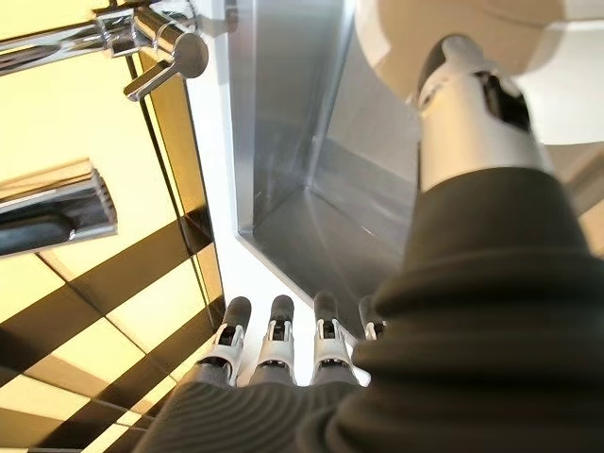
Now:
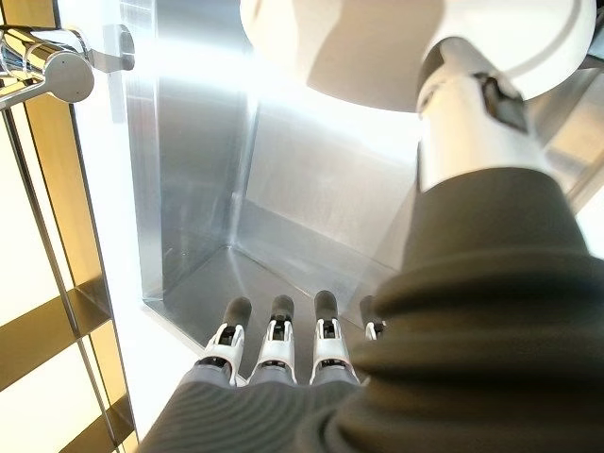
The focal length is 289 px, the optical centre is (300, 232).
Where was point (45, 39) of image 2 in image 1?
[162, 10]
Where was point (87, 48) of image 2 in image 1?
[196, 13]
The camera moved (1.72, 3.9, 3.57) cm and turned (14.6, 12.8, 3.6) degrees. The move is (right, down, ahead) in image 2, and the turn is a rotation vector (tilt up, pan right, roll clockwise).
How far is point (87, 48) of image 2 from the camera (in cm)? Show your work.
Same point in image 1: (196, 13)
Lens distortion: small
Corrected for the turn = (196, 13) rotated by (-14.6, -12.8, -3.6) degrees = (126, 104)
Parallax in y = 104 - 48 = 56 px
Pixels from centre = 104 - 232 = -128 px
Depth = (focal length * move down - pixels from centre * move ahead) / parallax = (289 * 3.9 - (-128) * 3.57) / 56 = (1127.1 - (-456.96)) / 56 = 1584.06 / 56 = 28.3 cm
